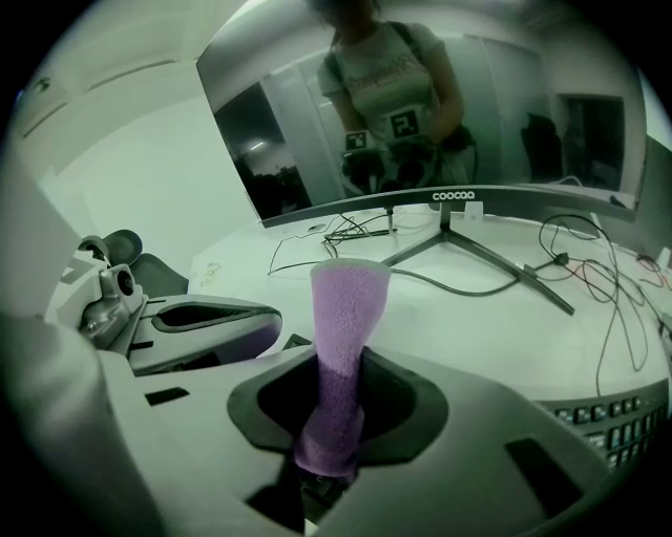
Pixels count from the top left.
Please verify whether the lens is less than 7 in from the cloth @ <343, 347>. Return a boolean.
true
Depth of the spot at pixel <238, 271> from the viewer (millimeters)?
approximately 433 mm
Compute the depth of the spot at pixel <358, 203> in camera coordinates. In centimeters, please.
approximately 18.9 cm
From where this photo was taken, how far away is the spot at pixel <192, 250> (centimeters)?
approximately 132.6 cm
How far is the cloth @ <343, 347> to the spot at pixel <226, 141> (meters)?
approximately 0.340 m
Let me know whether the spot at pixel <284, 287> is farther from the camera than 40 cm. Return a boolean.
false
